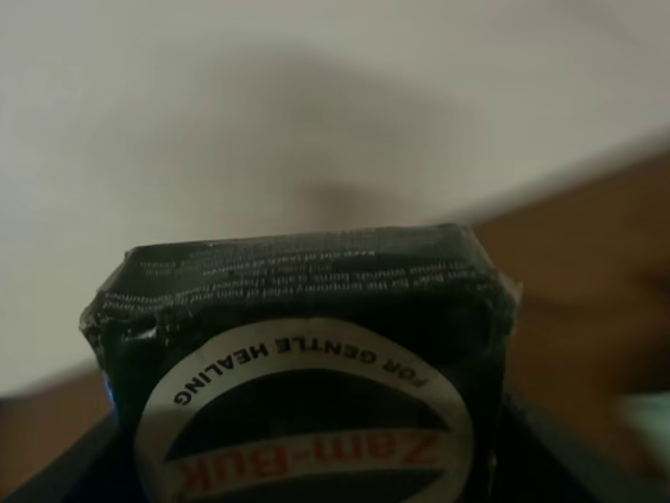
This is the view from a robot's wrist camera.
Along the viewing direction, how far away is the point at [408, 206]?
30.1 cm
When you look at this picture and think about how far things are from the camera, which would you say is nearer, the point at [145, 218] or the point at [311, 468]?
the point at [311, 468]
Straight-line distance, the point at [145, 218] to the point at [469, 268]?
18.5 cm
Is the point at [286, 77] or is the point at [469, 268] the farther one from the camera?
the point at [286, 77]
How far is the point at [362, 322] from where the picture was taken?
6.3 cm
